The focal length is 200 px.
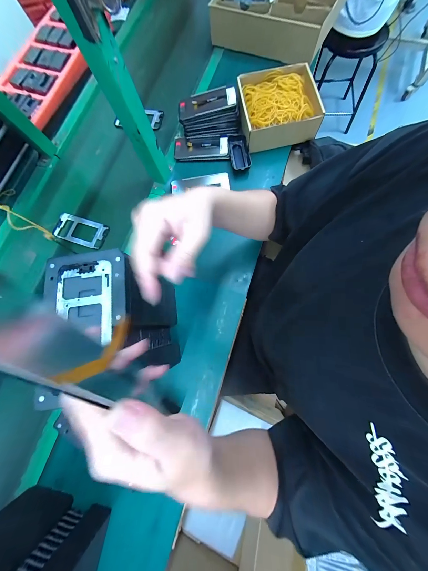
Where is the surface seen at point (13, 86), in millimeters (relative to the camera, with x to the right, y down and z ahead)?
(-636, -632, 608)

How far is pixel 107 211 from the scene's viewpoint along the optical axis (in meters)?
0.696

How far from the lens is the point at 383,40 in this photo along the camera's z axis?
3.437ft

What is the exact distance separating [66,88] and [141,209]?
71.3 centimetres

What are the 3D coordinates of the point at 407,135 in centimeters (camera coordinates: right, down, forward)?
(20.1, -15.7, 19.5)

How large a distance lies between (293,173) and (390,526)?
72.4 cm

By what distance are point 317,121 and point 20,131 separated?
2.661ft

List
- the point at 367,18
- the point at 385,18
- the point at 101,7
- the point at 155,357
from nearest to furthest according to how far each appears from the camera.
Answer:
the point at 101,7, the point at 155,357, the point at 367,18, the point at 385,18

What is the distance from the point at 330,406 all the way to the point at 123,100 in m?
0.560

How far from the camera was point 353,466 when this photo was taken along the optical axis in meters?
0.193

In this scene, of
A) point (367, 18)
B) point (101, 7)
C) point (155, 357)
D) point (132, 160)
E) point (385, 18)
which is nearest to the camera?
point (101, 7)

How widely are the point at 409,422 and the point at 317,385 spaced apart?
0.082 metres

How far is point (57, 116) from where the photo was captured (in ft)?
2.141

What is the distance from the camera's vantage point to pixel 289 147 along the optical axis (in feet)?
1.784

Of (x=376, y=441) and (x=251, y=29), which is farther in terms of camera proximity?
(x=251, y=29)

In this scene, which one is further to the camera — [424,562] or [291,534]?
[291,534]

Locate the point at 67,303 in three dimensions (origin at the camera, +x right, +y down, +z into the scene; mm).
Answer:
(-192, 23, 260)

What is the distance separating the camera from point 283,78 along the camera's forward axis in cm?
50.6

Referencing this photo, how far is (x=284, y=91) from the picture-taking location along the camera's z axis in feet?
1.624

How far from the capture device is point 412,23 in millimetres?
1431

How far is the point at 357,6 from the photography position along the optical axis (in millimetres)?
858

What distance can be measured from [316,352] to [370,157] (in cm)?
23.3

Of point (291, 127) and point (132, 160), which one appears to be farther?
point (132, 160)
